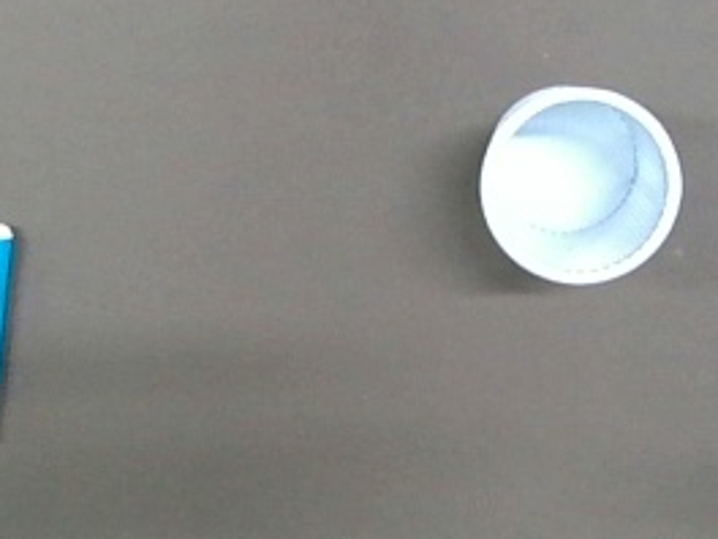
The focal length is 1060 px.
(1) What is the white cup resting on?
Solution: The white cup is resting on a plain grey-brown surface.
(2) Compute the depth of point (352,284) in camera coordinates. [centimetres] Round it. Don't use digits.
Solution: Fifty-nine centimetres.
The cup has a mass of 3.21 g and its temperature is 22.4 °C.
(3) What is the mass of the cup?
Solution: 3.21 g
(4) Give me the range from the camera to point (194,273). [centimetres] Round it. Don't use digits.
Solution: Sixty centimetres.
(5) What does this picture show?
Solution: A view from above of an empty-looking white cup on a grey-brown surface, with part of a blue object with a white tip at the left edge.
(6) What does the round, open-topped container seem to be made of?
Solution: It seems to be made of paper or plastic.
